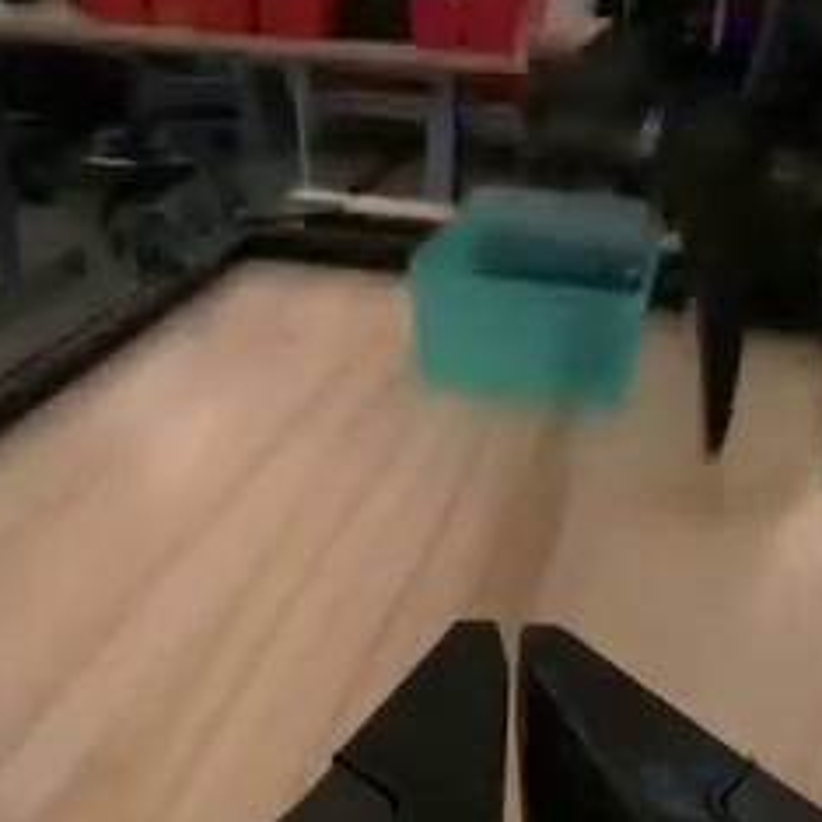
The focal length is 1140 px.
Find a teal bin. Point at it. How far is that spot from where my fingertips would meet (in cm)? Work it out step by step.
Where the fingertips would meet: at (528, 686), depth ≈ 11.0 cm
Teal bin: at (568, 320), depth ≈ 58.7 cm
Forward = object depth - fingertip depth = 58.7 - 11.0 = 47.7 cm
Right of the fingertips ≈ 6.5 cm
Down from the fingertips ≈ -10.6 cm
Distance = √(forward² + right² + down²) = √(47.7² + 6.5² + (-10.6)²) = 49.3 cm
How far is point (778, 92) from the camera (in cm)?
29.0
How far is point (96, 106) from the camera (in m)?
3.552
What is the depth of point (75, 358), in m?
0.617
